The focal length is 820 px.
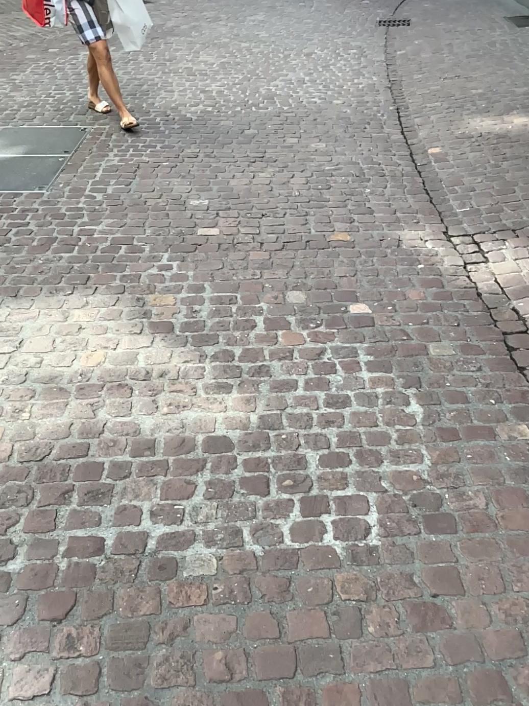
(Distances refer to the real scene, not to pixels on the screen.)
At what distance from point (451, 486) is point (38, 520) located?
43.7 inches

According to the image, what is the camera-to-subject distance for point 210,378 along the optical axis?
8.96 feet

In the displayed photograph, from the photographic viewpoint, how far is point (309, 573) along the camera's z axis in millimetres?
1956

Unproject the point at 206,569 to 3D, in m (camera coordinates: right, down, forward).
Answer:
(-0.14, 0.53, 1.98)

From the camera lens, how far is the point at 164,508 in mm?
2170

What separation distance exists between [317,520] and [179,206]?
2431 millimetres

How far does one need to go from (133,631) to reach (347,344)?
4.60 feet

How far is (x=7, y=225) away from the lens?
3981mm

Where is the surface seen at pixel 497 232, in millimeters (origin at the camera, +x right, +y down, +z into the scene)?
(1072, -552, 3741)

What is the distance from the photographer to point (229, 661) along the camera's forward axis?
1.74m

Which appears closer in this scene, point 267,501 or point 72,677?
point 72,677

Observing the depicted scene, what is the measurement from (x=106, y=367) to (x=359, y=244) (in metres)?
1.42

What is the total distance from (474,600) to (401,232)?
7.38ft

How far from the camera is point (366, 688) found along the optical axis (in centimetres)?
166

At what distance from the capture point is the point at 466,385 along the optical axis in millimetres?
2649

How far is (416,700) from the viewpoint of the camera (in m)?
1.63

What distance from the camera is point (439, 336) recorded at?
294 centimetres

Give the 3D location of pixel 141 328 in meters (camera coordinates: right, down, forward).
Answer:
(-0.46, -0.09, 3.04)

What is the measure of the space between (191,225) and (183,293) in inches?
29.3
